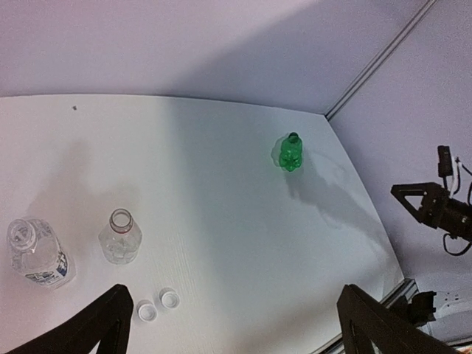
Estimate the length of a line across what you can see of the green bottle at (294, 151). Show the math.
Real size ~ 6.1 cm
Endpoints: (280, 151), (302, 151)
Size in the image = 302 - 280 = 22 px
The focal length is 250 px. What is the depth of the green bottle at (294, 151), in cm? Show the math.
Depth = focal length * real size / size in the image = 250 * 6.1 / 22 = 69.3 cm
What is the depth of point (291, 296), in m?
0.479
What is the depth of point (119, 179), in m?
0.462
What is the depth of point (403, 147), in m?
0.726
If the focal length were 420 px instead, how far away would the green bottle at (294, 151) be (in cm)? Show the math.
Depth = focal length * real size / size in the image = 420 * 6.1 / 22 = 116.5 cm
